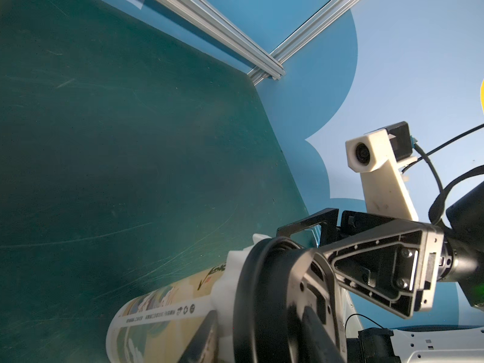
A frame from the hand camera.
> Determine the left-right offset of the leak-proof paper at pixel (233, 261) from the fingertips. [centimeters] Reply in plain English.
With respect to the gripper tips, the lateral displacement of the leak-proof paper at pixel (233, 261) is 1.4 centimeters left.
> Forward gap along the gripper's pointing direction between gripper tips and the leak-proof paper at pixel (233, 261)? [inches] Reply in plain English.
In the gripper's forward direction, the gap from the tips to the leak-proof paper at pixel (233, 261) measures 0.6 inches.
